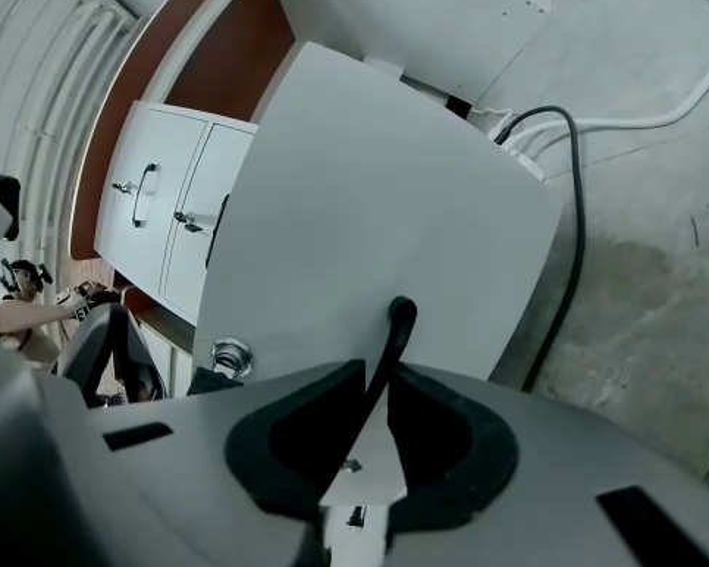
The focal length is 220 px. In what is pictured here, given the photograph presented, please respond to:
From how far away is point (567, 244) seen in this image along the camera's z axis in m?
0.144

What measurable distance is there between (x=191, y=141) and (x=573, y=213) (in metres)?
0.501

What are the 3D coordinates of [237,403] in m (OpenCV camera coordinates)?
(-0.037, 0.038, 0.063)

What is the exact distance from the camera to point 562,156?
0.513 feet

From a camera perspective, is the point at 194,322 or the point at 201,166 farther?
the point at 194,322

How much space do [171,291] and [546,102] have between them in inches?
26.12

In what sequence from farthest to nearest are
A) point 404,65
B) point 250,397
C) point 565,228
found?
point 404,65
point 565,228
point 250,397

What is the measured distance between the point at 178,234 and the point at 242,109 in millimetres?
562

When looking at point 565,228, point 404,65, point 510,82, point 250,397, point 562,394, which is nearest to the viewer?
point 250,397

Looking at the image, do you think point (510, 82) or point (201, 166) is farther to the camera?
point (510, 82)

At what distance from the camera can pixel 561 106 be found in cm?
15.6

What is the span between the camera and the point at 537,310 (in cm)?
16.5

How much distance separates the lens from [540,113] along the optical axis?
19.5 cm

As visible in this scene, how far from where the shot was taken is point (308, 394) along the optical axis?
0.247 ft

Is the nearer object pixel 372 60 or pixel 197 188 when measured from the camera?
pixel 197 188

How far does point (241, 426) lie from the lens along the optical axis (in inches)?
2.09

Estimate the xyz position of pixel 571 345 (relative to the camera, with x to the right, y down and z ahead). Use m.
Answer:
(0.144, 0.048, 0.110)

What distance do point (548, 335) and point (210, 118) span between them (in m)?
0.484

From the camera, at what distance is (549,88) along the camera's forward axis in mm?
177

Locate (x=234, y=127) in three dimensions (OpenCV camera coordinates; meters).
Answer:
(-0.182, -0.220, 0.256)

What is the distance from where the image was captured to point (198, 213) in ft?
0.952

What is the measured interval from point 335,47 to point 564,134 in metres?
0.826

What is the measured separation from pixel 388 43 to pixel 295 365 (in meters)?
0.843
